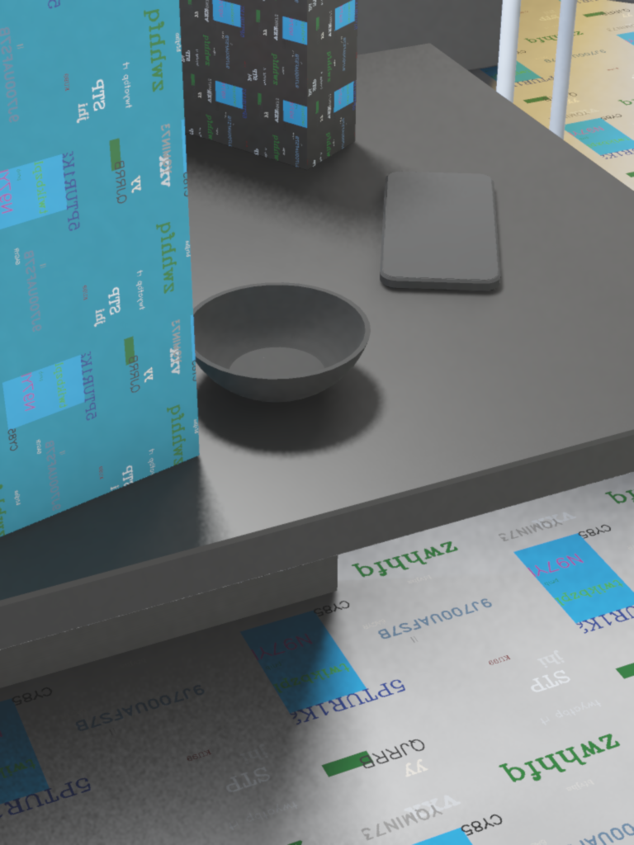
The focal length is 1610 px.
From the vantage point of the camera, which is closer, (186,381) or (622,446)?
(186,381)

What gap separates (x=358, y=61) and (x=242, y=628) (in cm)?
78.0

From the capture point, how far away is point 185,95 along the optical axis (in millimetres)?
1184

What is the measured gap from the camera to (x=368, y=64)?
131.6 centimetres

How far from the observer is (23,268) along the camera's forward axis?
2.401 ft

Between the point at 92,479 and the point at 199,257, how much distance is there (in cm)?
26.4

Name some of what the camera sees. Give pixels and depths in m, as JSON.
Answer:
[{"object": "bowl", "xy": [278, 339], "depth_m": 0.943}]

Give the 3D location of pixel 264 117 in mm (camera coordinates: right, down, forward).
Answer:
(-38, -218, 1149)

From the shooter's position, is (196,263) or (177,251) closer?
(177,251)

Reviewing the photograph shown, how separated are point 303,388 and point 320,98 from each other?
0.34 metres

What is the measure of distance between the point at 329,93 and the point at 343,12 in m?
0.06

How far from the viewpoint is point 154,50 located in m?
0.72

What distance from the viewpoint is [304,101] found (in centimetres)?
112.1

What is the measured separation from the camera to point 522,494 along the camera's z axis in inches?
34.12

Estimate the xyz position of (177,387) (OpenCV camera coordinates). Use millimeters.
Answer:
(-72, -18, 824)

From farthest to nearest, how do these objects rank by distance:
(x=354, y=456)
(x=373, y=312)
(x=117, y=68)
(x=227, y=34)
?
(x=227, y=34) → (x=373, y=312) → (x=354, y=456) → (x=117, y=68)

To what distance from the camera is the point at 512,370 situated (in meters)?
0.93

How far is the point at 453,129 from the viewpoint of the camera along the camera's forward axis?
47.65 inches
